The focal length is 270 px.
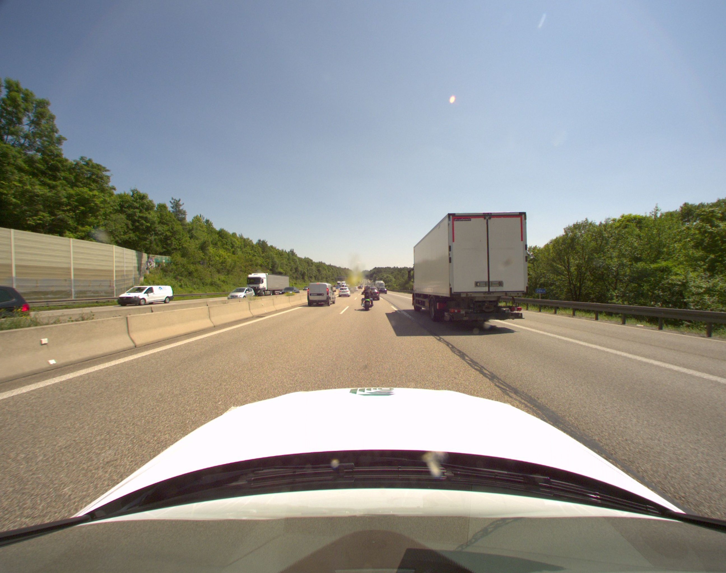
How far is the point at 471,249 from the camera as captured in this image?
8587 millimetres

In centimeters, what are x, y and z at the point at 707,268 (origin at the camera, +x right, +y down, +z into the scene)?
(1763, -85, 1412)

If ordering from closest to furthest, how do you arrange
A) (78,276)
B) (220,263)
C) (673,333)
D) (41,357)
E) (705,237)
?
(41,357) < (673,333) < (705,237) < (78,276) < (220,263)

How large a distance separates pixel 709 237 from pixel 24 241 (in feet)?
142

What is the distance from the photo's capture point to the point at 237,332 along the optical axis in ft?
31.3

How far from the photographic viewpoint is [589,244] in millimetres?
18164

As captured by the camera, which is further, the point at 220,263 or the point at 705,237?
the point at 220,263

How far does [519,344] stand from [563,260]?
18095 mm

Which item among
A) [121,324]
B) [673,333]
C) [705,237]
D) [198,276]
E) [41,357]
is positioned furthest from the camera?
[198,276]

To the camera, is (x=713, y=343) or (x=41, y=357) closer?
(x=41, y=357)

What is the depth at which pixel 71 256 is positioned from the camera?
2416 centimetres

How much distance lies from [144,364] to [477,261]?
891 cm

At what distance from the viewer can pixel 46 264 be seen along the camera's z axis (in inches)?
879

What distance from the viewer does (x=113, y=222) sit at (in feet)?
109

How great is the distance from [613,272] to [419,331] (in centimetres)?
1686

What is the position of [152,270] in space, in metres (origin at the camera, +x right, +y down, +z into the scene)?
(-35.86, -2.31, 45.12)

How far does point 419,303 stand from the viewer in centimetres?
1567

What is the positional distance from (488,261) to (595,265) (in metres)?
15.0

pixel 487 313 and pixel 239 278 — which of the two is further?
pixel 239 278

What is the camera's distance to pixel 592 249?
1803 centimetres

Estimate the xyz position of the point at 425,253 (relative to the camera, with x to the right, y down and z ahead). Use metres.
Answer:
(2.75, -1.50, 12.93)

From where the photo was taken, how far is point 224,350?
6565 millimetres

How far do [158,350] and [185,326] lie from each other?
2552 millimetres
